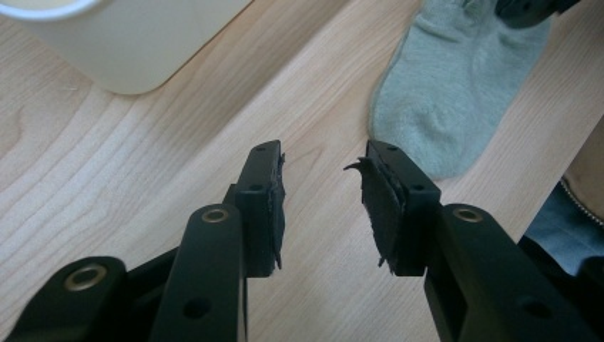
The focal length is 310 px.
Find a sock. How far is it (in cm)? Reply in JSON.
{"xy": [465, 59], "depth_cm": 18.9}
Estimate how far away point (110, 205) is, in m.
0.162
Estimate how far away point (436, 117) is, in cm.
16.3
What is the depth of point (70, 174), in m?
0.162
